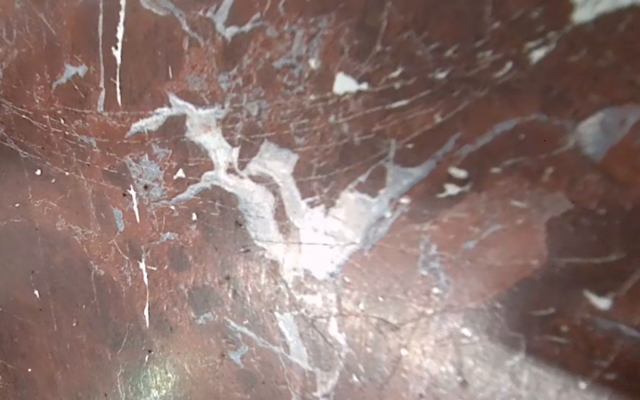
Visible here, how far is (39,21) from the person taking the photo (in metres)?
0.175

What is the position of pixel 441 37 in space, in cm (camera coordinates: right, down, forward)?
(2.4, -3.2, 12.1)

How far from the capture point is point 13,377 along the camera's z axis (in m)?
0.246

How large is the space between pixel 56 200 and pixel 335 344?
0.418 ft

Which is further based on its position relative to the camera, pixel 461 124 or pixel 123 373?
pixel 123 373

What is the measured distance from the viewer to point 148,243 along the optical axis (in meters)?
0.174

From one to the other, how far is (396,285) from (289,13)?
70mm

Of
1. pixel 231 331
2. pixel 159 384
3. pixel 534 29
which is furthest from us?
pixel 159 384

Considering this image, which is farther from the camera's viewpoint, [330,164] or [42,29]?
[42,29]

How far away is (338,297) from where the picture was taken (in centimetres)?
14.5

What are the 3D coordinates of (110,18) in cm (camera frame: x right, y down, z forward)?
(-7.0, -5.6, 15.9)

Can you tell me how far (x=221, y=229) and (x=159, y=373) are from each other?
6.9cm

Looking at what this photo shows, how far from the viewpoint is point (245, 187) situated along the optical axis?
0.151m

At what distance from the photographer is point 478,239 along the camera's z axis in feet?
0.416

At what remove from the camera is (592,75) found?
0.112 meters

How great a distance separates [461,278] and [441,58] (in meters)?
0.047

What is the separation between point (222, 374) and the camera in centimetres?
17.2

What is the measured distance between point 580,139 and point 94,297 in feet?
0.559

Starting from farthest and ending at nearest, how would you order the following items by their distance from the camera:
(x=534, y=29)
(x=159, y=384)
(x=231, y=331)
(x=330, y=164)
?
(x=159, y=384) > (x=231, y=331) > (x=330, y=164) > (x=534, y=29)

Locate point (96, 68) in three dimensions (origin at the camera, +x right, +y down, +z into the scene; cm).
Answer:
(-7.9, -4.4, 16.8)

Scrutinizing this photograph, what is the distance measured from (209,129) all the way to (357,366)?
0.077m

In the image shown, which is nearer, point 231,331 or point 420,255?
point 420,255

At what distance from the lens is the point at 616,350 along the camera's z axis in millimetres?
121
